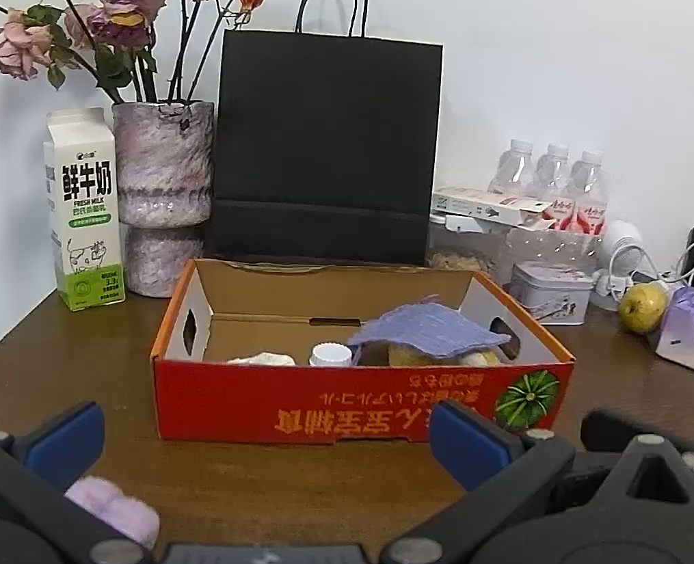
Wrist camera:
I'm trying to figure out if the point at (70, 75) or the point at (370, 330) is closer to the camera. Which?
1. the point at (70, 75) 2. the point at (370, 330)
2

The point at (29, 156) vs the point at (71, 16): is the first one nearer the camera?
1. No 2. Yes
1

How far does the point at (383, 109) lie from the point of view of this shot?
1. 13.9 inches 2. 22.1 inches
2

